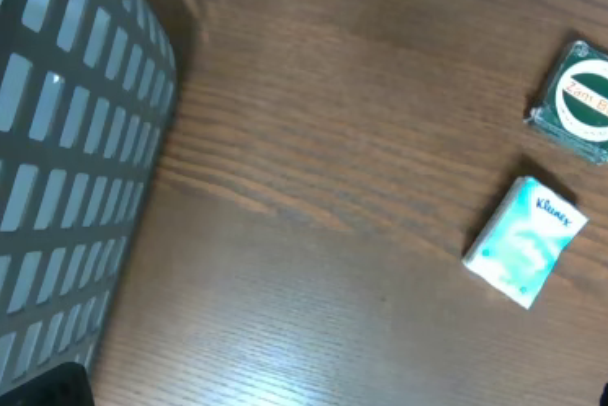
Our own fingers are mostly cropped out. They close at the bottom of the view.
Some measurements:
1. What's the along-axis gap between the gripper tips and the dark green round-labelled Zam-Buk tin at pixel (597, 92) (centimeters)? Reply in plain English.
The dark green round-labelled Zam-Buk tin: 28.6 centimetres.
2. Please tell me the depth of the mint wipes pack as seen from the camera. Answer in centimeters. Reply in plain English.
Its depth is about 34.8 centimetres.
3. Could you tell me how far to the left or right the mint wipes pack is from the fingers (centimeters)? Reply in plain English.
12.7 centimetres right, more or less.
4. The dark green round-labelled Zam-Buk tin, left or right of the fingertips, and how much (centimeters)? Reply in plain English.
Roughly 17.3 centimetres right for the dark green round-labelled Zam-Buk tin.
